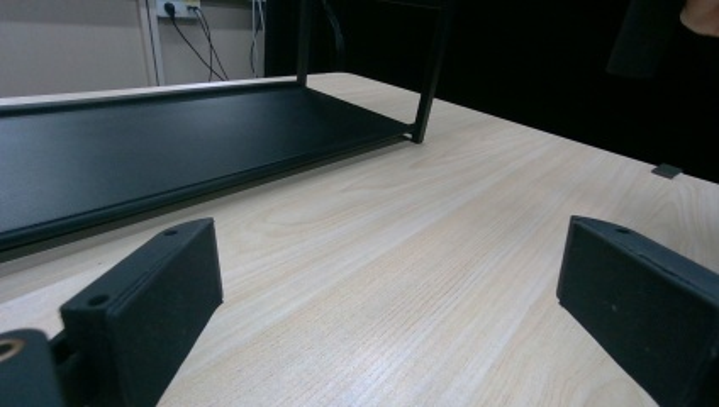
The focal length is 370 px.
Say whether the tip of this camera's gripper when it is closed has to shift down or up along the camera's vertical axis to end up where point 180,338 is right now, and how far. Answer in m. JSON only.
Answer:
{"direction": "down", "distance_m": 0.021}

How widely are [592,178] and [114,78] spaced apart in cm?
161.7

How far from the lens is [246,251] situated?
21.3cm

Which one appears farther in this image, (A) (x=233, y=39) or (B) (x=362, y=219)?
(A) (x=233, y=39)

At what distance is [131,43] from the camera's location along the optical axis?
1.391 m

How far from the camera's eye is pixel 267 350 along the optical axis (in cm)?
15.8

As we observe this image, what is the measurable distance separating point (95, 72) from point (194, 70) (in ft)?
1.220

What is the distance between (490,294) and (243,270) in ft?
0.453

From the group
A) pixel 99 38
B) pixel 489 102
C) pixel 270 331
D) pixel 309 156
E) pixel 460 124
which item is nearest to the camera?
pixel 270 331

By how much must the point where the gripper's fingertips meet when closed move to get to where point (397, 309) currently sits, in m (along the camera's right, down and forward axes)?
(0.010, 0.046, 0.075)

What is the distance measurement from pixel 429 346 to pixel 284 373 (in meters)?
0.067

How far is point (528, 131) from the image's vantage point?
509mm

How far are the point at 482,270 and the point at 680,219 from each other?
0.780 ft

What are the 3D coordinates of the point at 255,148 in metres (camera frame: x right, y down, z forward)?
(-0.091, -0.049, 0.321)

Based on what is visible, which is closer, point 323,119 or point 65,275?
point 65,275

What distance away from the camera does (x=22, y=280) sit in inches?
6.92

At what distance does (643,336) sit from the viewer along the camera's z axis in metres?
0.067

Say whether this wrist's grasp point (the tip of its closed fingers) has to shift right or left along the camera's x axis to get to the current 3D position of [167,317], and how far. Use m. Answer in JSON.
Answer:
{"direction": "left", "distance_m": 0.048}

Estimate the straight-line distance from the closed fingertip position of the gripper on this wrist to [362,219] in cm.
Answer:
14.6

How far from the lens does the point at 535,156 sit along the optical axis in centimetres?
42.3

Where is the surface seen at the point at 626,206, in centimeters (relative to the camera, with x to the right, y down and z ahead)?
(24.7, 0.2, 33.9)

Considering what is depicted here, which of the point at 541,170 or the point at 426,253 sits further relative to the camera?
the point at 541,170

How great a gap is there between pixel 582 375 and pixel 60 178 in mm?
323

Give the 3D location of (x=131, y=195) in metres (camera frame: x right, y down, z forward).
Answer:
(-0.147, -0.005, 0.236)

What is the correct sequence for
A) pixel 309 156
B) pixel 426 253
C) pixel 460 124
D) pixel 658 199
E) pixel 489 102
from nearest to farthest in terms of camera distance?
pixel 426 253 → pixel 309 156 → pixel 658 199 → pixel 460 124 → pixel 489 102

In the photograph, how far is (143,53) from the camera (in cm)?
143.5

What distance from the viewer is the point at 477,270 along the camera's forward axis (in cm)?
22.5
